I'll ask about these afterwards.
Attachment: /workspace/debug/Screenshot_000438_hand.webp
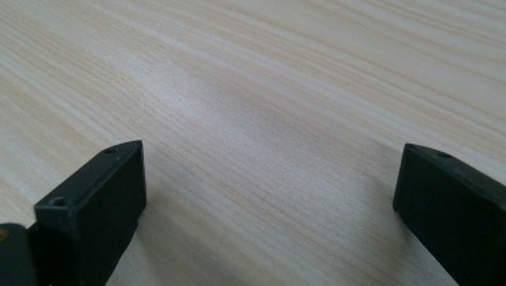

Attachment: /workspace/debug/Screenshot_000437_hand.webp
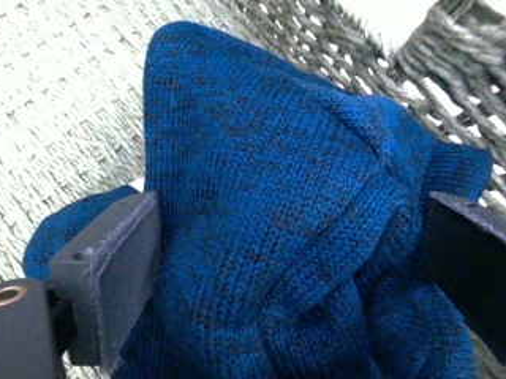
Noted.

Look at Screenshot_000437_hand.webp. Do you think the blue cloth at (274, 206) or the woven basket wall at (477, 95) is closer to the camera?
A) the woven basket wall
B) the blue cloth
B) the blue cloth
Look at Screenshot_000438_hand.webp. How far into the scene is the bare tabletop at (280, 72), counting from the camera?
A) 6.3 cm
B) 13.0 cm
B) 13.0 cm
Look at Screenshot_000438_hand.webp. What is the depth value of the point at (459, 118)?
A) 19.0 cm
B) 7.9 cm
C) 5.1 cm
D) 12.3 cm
D) 12.3 cm
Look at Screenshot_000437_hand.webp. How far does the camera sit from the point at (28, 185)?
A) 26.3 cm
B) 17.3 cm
B) 17.3 cm
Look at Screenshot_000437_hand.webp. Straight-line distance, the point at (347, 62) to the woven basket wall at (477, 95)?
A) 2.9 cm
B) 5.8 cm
B) 5.8 cm
